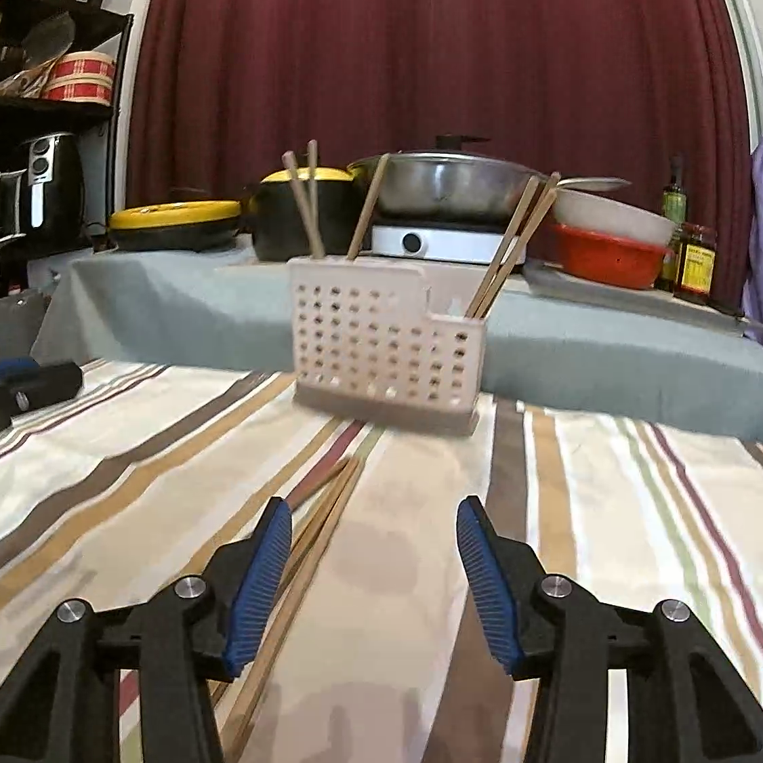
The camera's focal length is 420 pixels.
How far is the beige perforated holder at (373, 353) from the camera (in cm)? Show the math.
Real size ≈ 14.9 cm
Opposite edges: (372, 422), (392, 261)
Size in pixels = √((392 − 372)² + (422 − 261)²) = 162 px
Depth = focal length × real size / size in pixels = 420 × 14.9 / 162 = 38.6 cm
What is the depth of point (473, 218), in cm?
53.8
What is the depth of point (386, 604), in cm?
19.7
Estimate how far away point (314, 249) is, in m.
0.35
